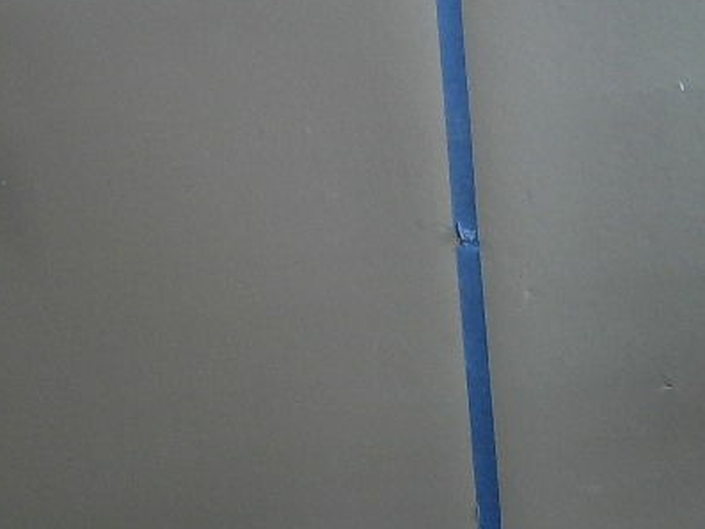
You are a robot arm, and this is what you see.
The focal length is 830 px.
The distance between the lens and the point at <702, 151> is 337mm.
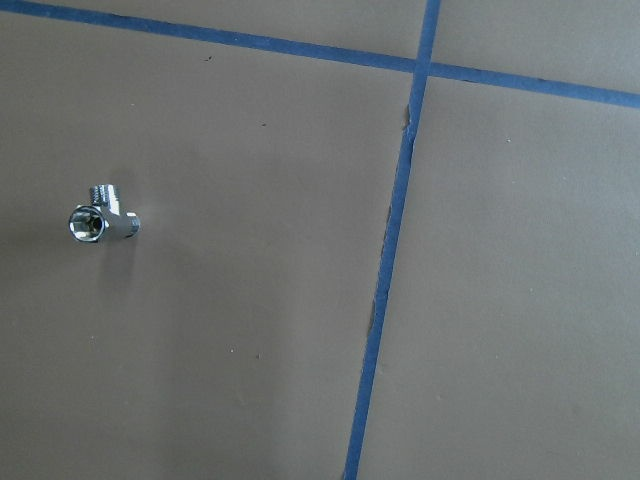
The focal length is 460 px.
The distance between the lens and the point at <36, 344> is 361mm.
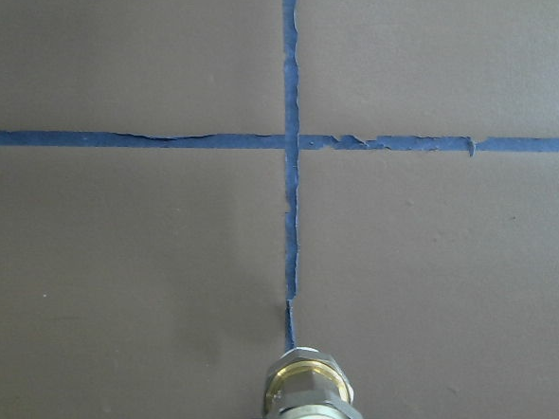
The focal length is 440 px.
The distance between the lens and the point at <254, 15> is 305mm.
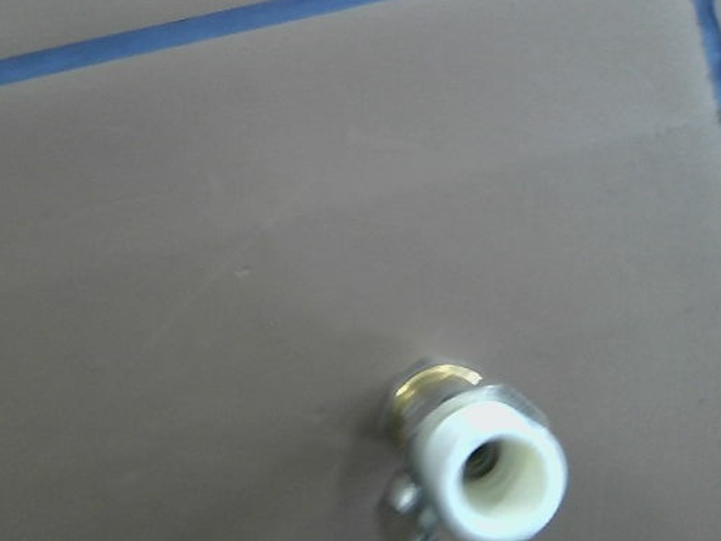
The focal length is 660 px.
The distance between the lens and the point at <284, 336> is 260mm.
